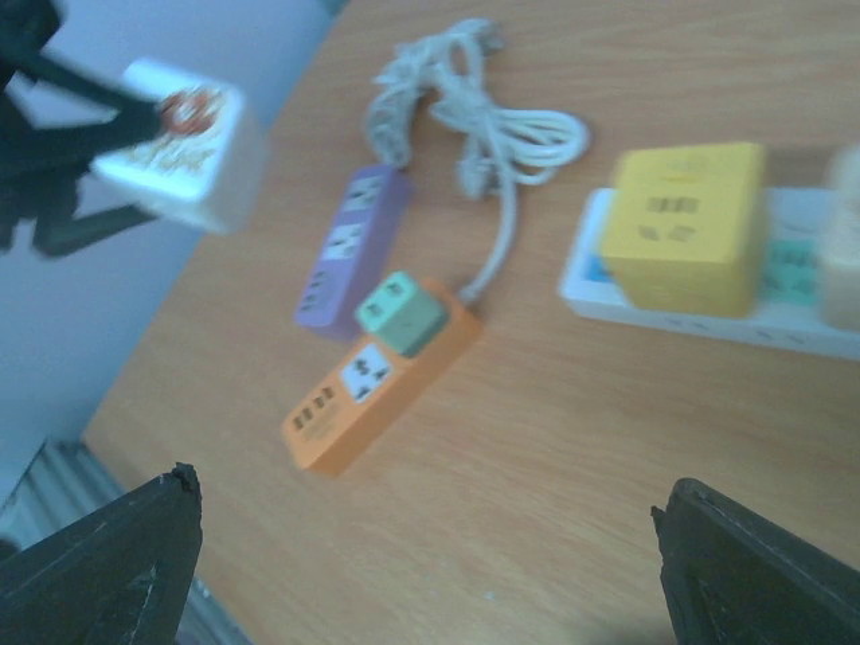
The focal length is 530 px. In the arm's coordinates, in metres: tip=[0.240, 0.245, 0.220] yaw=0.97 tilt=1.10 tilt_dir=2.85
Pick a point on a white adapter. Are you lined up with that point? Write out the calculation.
White adapter: at (786, 321)
Where the gripper would land if it went straight down: (663, 594)
Offset right in the image ≈ 0.084 m
Offset up in the image ≈ 0.105 m
Image right, in the arm's axes = (cos(yaw), sin(yaw)) = (cos(0.97), sin(0.97)) = (0.565, 0.825)
Image up, in the arm's axes = (-sin(yaw), cos(yaw)) = (-0.825, 0.565)
Move = offset right × image right + offset up × image up = 0.084 × (0.565, 0.825) + 0.105 × (-0.825, 0.565) = (-0.039, 0.129) m
Goal = tip + move = (0.240, 0.245) + (-0.039, 0.129) = (0.201, 0.374) m
Length of the move = √((-0.039)² + 0.129²) = 0.135 m
Lined up (within 0.02 m)? 0.135 ≥ 0.02, so no
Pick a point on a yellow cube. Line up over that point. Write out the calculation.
Yellow cube: at (685, 235)
Where the gripper would land if it went straight down: (663, 594)
Offset right in the image ≈ 0.056 m
Offset up in the image ≈ 0.126 m
Image right, in the arm's axes = (cos(yaw), sin(yaw)) = (cos(0.97), sin(0.97)) = (0.565, 0.825)
Image up, in the arm's axes = (-sin(yaw), cos(yaw)) = (-0.825, 0.565)
Move = offset right × image right + offset up × image up = 0.056 × (0.565, 0.825) + 0.126 × (-0.825, 0.565) = (-0.072, 0.117) m
Goal = tip + move = (0.240, 0.245) + (-0.072, 0.117) = (0.168, 0.362) m
Length of the move = √((-0.072)² + 0.117²) = 0.137 m
Lined up before the move (within 0.02 m)? 0.137 ≥ 0.02, so no
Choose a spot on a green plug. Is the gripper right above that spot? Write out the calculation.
Green plug: at (401, 315)
Where the gripper would land if it went straight down: (663, 594)
Offset right in the image ≈ -0.104 m
Offset up in the image ≈ 0.150 m
Image right, in the arm's axes = (cos(yaw), sin(yaw)) = (cos(0.97), sin(0.97)) = (0.565, 0.825)
Image up, in the arm's axes = (-sin(yaw), cos(yaw)) = (-0.825, 0.565)
Move = offset right × image right + offset up × image up = -0.104 × (0.565, 0.825) + 0.150 × (-0.825, 0.565) = (-0.183, -0.001) m
Goal = tip + move = (0.240, 0.245) + (-0.183, -0.001) = (0.057, 0.244) m
Length of the move = √((-0.183)² + (-0.001)²) = 0.183 m
Lined up (within 0.02 m)? 0.183 ≥ 0.02, so no
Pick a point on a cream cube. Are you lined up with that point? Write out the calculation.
Cream cube: at (195, 175)
Where the gripper would land if it went straight down: (663, 594)
Offset right in the image ≈ -0.118 m
Offset up in the image ≈ 0.152 m
Image right, in the arm's axes = (cos(yaw), sin(yaw)) = (cos(0.97), sin(0.97)) = (0.565, 0.825)
Image up, in the arm's axes = (-sin(yaw), cos(yaw)) = (-0.825, 0.565)
Move = offset right × image right + offset up × image up = -0.118 × (0.565, 0.825) + 0.152 × (-0.825, 0.565) = (-0.192, -0.011) m
Goal = tip + move = (0.240, 0.245) + (-0.192, -0.011) = (0.048, 0.234) m
Length of the move = √((-0.192)² + (-0.011)²) = 0.192 m
Lined up (within 0.02 m)? 0.192 ≥ 0.02, so no
